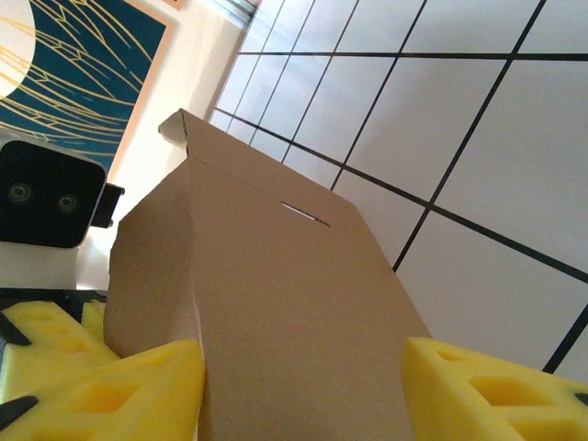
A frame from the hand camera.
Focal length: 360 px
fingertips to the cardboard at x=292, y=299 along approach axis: 0.048 meters.
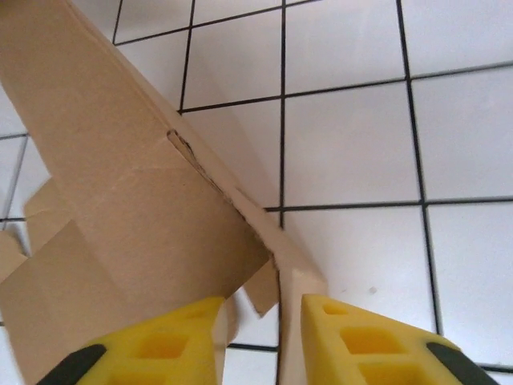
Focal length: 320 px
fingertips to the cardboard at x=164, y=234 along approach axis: 0.022 meters.
